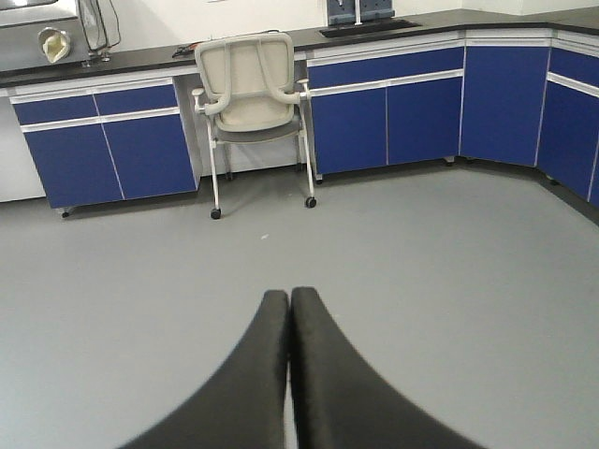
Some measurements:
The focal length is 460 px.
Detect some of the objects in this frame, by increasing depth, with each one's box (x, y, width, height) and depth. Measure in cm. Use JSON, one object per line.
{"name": "blue cabinet", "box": [538, 82, 61, 117], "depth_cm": 198.9}
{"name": "beige office chair", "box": [192, 32, 124, 187], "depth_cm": 210.6}
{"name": "blue cabinet", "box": [460, 47, 89, 119], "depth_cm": 223.4}
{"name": "blue cabinet", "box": [25, 124, 98, 84], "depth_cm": 237.5}
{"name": "blue cabinet", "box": [104, 115, 92, 84], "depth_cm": 238.8}
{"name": "blue cabinet", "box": [312, 89, 75, 85], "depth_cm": 241.9}
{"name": "blue cabinet", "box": [387, 78, 75, 86], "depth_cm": 242.7}

